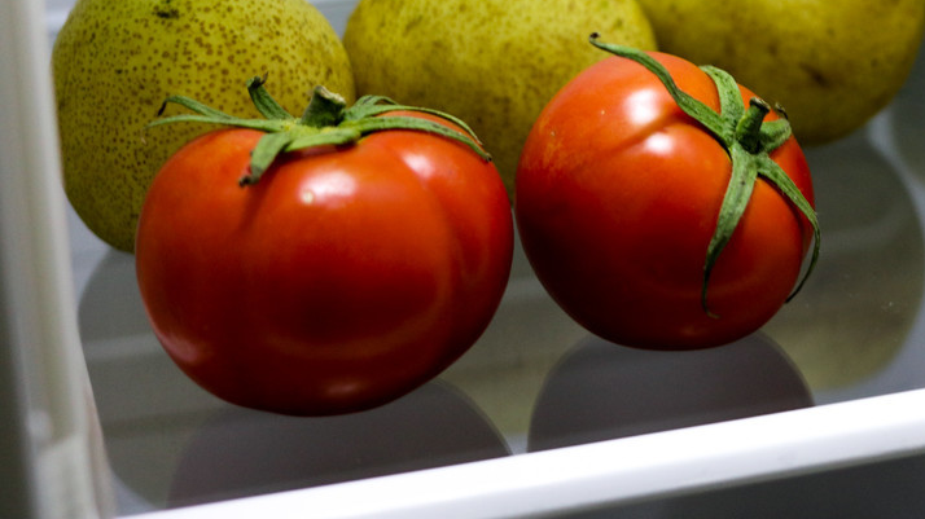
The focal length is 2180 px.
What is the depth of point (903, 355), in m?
0.492
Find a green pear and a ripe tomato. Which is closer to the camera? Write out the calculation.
Green pear: pixel (167, 55), depth ≈ 48.8 cm
Ripe tomato: pixel (324, 265), depth ≈ 42.4 cm
Compare the depths: 42.4 < 48.8
Answer: ripe tomato
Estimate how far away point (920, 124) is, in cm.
61.3
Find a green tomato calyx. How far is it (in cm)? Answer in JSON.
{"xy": [315, 124], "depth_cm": 44.3}
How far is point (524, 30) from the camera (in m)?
0.519
